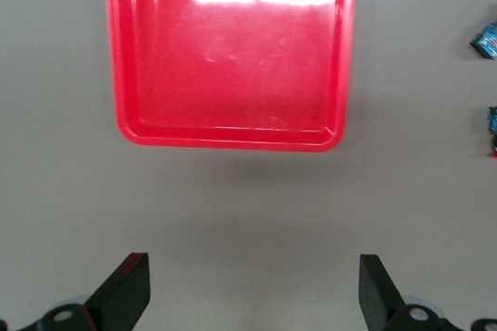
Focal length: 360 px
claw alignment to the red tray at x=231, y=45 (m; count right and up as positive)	(-0.06, +0.15)
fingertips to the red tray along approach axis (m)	0.37
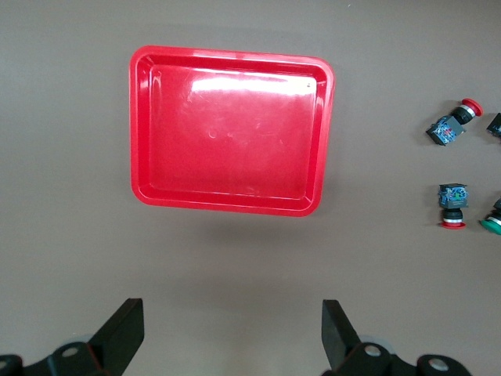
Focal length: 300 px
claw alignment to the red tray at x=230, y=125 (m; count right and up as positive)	(-0.03, +0.14)
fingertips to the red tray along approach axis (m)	0.38
